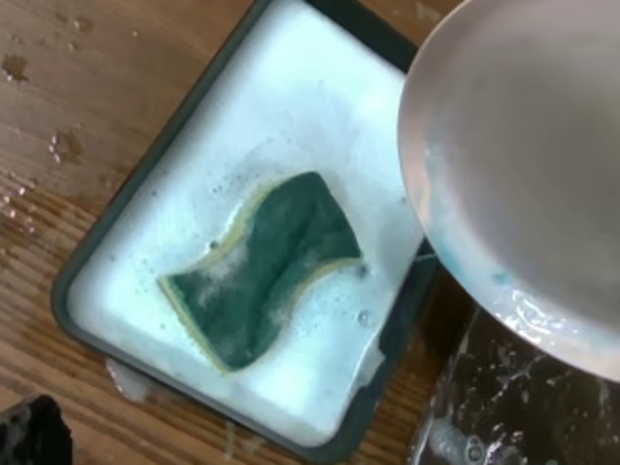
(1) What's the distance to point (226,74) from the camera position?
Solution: roughly 40.2 cm
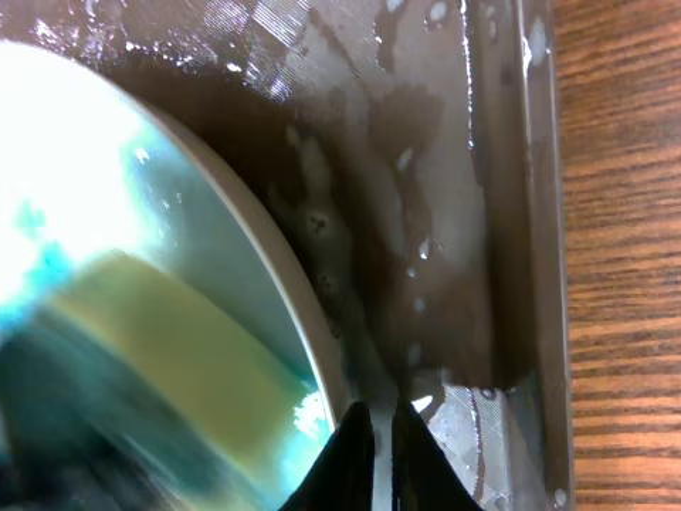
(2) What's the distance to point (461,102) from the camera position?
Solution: roughly 9.0 cm
